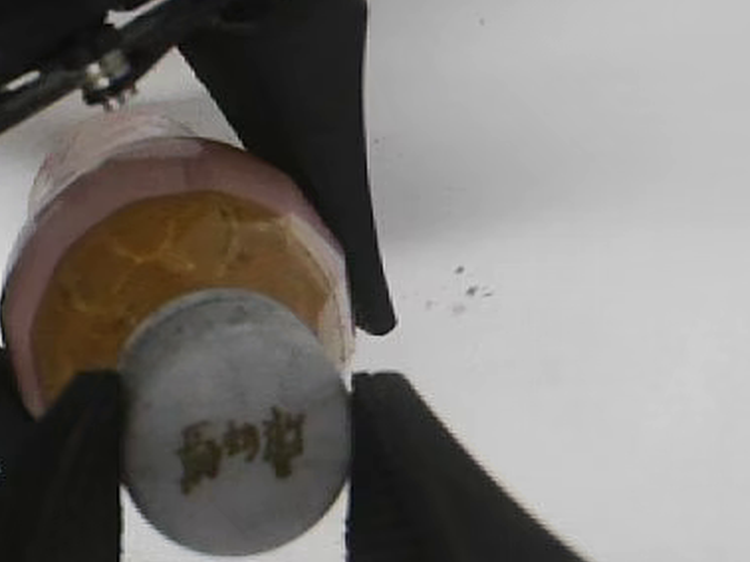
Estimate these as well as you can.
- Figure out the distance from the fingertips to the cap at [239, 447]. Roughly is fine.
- 0.01 metres
